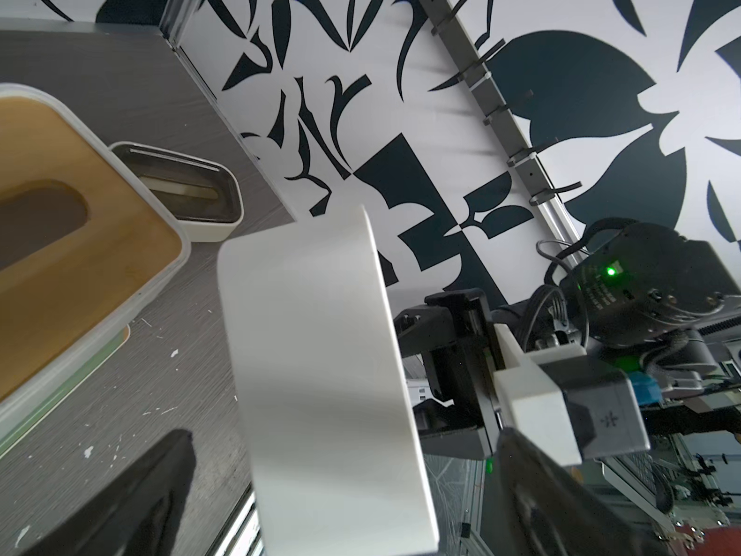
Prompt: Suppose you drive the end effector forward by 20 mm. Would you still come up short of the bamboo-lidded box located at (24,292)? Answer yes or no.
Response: Yes

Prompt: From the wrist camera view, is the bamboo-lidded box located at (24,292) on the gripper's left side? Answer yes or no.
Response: Yes

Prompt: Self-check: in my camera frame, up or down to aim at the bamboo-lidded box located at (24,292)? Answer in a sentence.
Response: From the wrist cam's viewpoint, getting the tool on the bamboo-lidded box located at (24,292) means going up.

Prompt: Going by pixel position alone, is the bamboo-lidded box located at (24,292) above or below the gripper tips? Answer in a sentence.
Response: The bamboo-lidded box located at (24,292) appears above the gripper tips in the camera image.

